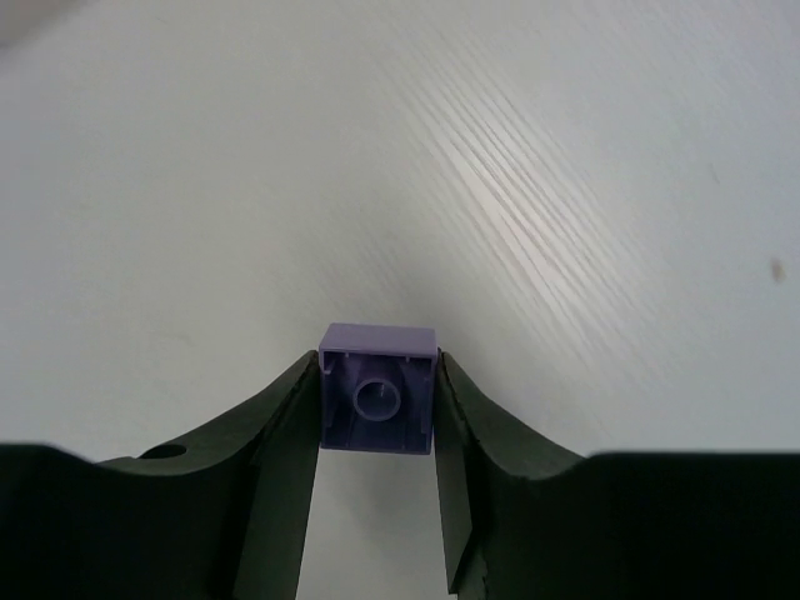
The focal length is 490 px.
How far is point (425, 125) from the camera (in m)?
0.259
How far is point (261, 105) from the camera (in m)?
0.273
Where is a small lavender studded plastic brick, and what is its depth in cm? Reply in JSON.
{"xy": [378, 403], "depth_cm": 13.3}
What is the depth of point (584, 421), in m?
0.255
